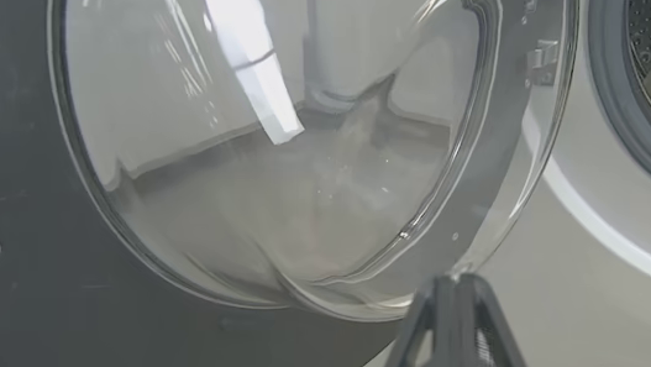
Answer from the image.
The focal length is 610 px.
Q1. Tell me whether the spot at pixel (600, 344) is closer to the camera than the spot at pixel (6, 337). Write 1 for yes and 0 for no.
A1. 0

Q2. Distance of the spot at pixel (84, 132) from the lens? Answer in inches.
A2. 10.5

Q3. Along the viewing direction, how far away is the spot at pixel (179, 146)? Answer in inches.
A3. 11.3

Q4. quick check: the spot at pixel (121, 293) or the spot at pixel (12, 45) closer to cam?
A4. spot at pixel (12, 45)

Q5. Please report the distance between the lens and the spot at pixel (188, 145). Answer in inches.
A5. 11.4

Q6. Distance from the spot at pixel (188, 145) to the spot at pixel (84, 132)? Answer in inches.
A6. 1.6

